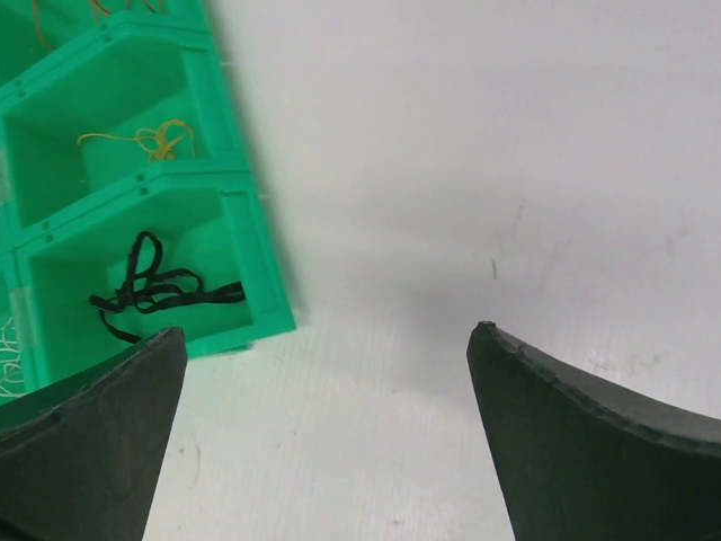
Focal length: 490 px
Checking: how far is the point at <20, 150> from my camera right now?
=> about 368 mm
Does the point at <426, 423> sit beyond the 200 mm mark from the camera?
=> yes
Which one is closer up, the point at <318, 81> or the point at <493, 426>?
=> the point at <493, 426>
